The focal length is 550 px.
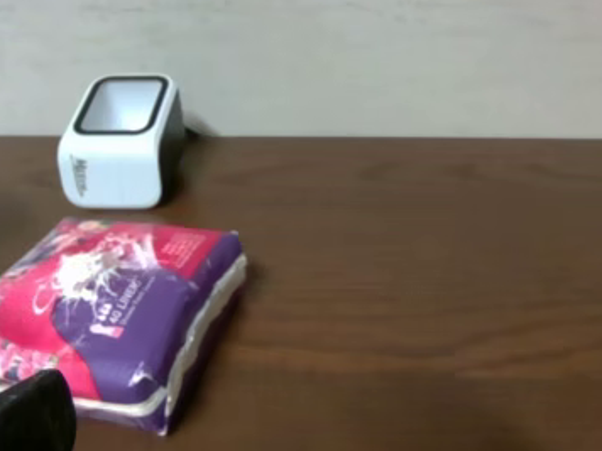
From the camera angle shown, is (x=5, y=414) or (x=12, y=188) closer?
(x=5, y=414)

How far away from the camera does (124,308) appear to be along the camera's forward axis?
0.28m

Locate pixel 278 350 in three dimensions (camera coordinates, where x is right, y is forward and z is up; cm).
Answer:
(-1.3, 33.5, -7.6)

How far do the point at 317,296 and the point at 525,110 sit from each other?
13.41 inches

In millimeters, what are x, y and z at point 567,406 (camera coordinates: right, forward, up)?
(143, 284, -97)

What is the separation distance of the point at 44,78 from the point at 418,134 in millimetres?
408

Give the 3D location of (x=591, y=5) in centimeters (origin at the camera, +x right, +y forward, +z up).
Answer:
(27.9, 50.2, 21.1)

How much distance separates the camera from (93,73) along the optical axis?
1.962 ft

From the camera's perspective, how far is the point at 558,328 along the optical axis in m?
0.33

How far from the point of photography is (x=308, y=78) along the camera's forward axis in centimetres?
57.4

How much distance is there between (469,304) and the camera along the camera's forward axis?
0.36m

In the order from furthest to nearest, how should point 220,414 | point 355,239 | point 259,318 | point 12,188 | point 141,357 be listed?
point 12,188, point 355,239, point 259,318, point 220,414, point 141,357

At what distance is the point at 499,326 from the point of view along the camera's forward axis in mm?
337

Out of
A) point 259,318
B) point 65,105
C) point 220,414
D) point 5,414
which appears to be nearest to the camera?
point 5,414

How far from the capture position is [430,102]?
57.2cm

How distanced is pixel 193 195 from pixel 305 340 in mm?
220

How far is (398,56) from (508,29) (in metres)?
0.11

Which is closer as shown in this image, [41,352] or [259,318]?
[41,352]

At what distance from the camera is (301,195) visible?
0.50 meters

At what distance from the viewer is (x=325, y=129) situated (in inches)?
23.72

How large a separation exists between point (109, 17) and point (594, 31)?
48.4 centimetres

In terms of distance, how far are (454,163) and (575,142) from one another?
0.15 metres

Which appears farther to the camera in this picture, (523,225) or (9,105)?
(9,105)
